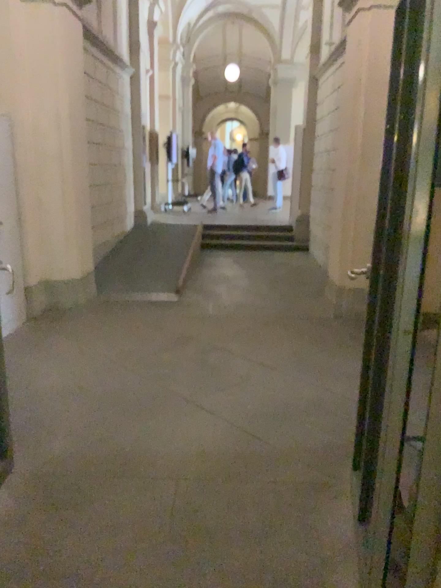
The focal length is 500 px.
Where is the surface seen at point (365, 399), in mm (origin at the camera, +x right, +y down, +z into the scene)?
(600, 462, 2043)

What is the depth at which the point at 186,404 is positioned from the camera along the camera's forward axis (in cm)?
315

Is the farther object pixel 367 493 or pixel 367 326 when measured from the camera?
pixel 367 326

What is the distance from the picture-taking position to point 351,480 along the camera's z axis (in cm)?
236

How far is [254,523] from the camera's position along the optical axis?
2.10 meters

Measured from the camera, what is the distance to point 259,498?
2.26 metres

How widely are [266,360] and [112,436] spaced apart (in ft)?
4.97

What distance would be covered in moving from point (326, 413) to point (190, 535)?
4.29ft

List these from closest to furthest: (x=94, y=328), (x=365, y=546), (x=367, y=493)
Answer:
(x=365, y=546), (x=367, y=493), (x=94, y=328)

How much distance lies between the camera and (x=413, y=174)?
1.33 metres

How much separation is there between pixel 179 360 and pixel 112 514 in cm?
178

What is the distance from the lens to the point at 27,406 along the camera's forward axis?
10.0 feet

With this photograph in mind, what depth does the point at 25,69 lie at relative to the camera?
14.4ft

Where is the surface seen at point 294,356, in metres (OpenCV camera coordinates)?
(0.60, 0.55, 3.99)

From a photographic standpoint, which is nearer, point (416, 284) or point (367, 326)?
point (416, 284)

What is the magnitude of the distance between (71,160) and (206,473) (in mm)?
3654

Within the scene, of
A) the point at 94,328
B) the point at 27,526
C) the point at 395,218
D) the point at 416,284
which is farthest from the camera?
the point at 94,328

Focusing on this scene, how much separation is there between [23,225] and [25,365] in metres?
1.50

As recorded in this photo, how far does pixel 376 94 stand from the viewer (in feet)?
15.1

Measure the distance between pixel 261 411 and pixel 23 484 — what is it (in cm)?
141

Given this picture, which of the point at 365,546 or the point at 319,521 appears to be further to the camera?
the point at 319,521

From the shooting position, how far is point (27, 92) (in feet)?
14.6

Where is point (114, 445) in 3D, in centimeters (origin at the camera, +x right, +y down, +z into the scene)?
(-56, 85, 266)
